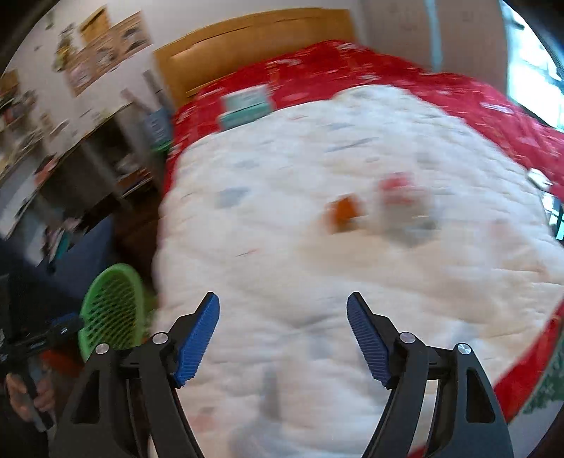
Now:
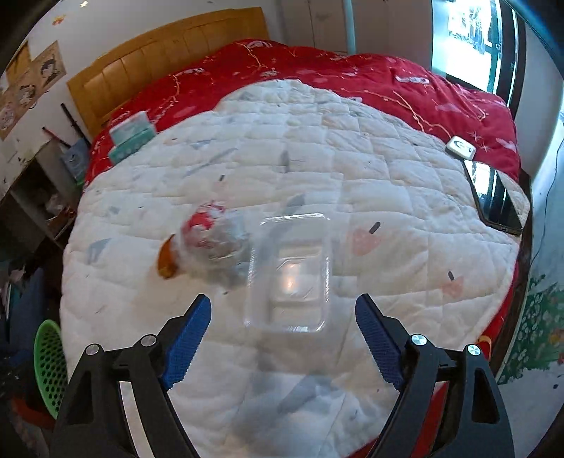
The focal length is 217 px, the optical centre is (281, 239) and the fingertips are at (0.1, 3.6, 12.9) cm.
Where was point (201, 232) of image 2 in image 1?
[409, 192]
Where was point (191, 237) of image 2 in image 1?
[398, 195]
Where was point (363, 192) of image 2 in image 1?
[487, 197]
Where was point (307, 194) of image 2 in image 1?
[451, 189]
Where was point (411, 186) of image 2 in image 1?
[512, 200]
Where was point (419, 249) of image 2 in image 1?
[524, 244]
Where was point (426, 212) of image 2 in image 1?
[524, 221]
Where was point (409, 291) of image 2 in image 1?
[518, 270]
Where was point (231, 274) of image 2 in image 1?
[407, 235]
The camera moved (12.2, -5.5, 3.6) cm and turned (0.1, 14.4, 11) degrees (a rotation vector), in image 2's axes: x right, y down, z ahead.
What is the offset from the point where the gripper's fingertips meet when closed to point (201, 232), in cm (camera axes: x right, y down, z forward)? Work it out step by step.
In image 1: (409, 192)
Lens distortion: too large to triangulate
Depth ~ 15.9 cm
Right of the camera ~ -6.1 cm
Down from the camera ~ -0.6 cm
From the fingertips = (right, down, depth) - fingertips = (-6.1, -0.6, 15.9) - (0.1, 3.6, 12.9) = (-6.2, -4.2, 3.0) cm
Between the fingers? no
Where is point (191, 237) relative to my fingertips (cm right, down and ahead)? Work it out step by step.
In image 1: (398, 195)
Lens distortion: too large to triangulate
Depth ~ 16.2 cm
Right of the camera ~ -7.2 cm
Down from the camera ~ -0.1 cm
From the fingertips = (right, down, depth) - fingertips = (-7.2, -0.1, 16.2) - (0.1, 3.6, 12.9) = (-7.3, -3.7, 3.3) cm
Between the fingers? no
